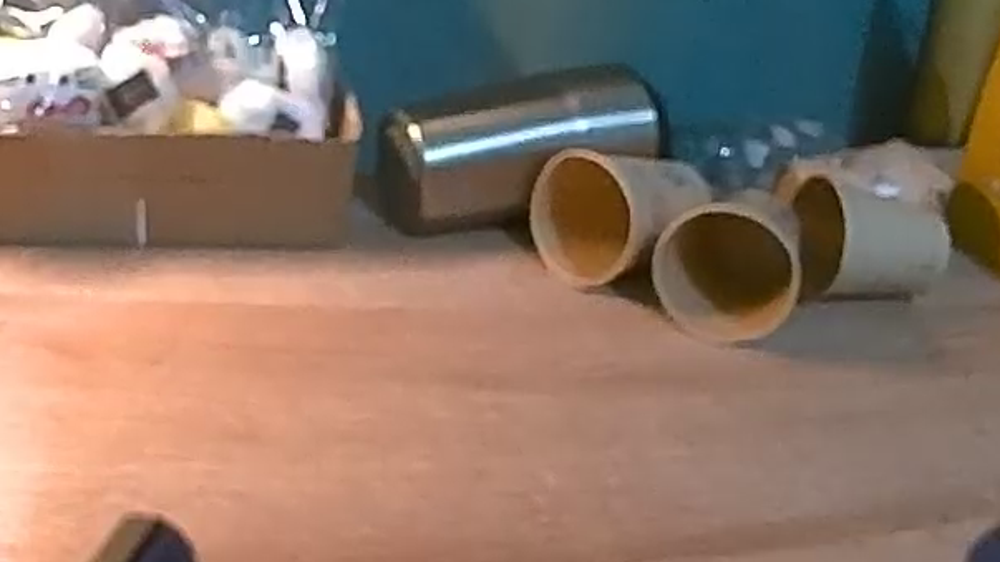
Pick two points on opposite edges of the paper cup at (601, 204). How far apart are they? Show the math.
Physical span ≈ 8.1 cm
Opposite edges: (542, 258), (650, 160)
Apparent span = sqrt((650 - 542)^2 + (258 - 160)^2) = 146 px
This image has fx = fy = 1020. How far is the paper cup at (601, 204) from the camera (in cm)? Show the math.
Depth = focal length * physical span / apparent span = 1020 * 8.1 / 146 = 56.6 cm
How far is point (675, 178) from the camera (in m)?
0.562
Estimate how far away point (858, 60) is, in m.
0.711
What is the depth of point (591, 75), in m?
0.603
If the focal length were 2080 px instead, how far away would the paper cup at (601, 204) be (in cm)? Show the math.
Depth = focal length * physical span / apparent span = 2080 * 8.1 / 146 = 115.4 cm
